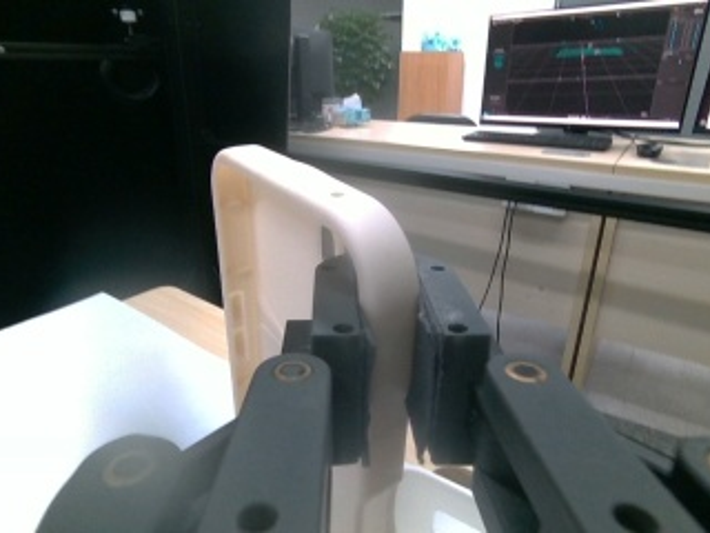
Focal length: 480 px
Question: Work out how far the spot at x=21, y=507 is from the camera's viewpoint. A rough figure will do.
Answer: 0.4 m

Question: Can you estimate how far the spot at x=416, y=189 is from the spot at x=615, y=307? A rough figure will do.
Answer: 0.7 m

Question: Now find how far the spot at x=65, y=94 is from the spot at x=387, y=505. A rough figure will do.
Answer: 1.6 m

